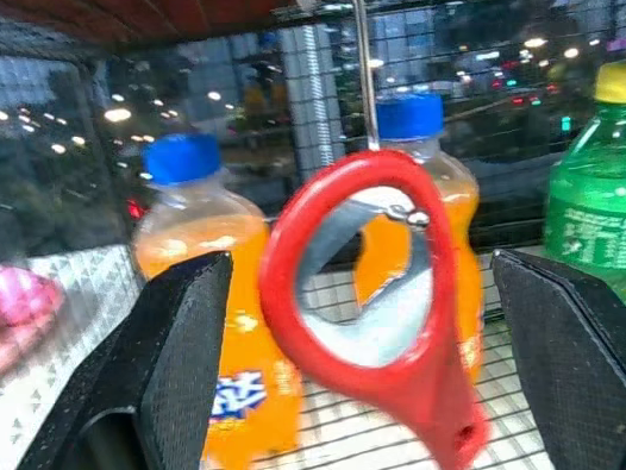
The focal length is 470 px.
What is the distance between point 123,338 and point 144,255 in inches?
5.47

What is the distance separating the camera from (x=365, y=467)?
0.776ft

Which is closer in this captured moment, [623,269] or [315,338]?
[315,338]

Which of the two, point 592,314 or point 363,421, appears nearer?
point 592,314

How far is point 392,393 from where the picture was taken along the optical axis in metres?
0.10

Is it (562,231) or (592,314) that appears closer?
(592,314)

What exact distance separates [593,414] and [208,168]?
168 millimetres

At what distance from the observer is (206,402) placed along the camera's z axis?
86mm

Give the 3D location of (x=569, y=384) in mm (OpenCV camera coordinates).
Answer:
(40, 23, 72)

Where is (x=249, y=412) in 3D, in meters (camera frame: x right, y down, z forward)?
(-0.030, 0.083, 0.219)

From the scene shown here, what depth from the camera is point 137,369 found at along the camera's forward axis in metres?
0.06

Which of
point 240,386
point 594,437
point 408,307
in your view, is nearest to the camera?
point 594,437

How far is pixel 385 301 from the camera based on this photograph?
0.329ft

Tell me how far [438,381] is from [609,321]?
1.66 inches

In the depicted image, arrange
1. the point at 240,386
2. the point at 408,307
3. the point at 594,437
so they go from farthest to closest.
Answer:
the point at 240,386 → the point at 408,307 → the point at 594,437

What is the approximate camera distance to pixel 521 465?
8.59 inches

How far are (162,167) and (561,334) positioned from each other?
164 mm

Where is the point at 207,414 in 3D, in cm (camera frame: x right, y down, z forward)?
(-2.0, 3.3, 8.7)

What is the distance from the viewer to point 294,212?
0.266 feet

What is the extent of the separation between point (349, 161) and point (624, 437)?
2.36 inches

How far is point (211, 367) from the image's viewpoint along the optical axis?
3.57 inches

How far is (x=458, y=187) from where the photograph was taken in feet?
0.68
